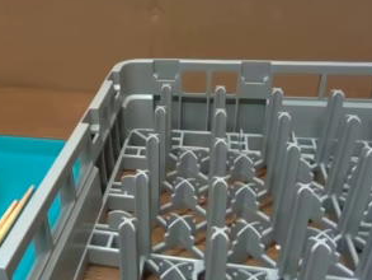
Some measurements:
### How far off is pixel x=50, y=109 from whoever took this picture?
58.4 cm.

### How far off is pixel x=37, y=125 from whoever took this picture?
54.3 cm.

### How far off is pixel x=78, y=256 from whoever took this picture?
29.6 cm.

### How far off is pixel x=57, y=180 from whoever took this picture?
25.9 cm.

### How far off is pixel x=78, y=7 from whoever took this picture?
59.1 cm.

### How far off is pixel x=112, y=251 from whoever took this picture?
32.3 cm.

